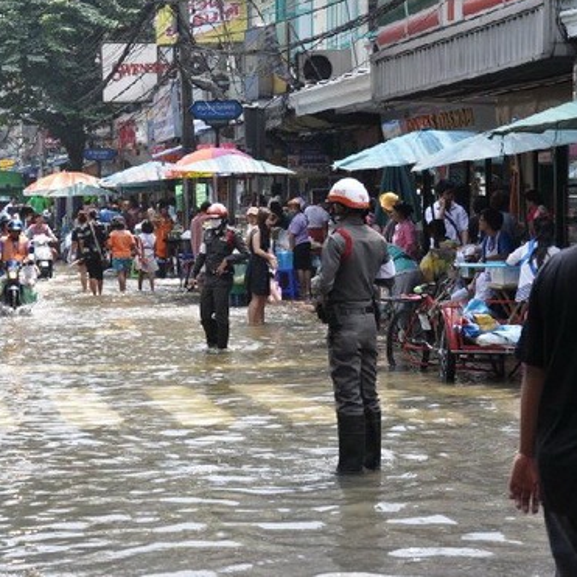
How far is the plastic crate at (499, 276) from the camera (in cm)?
1438.3
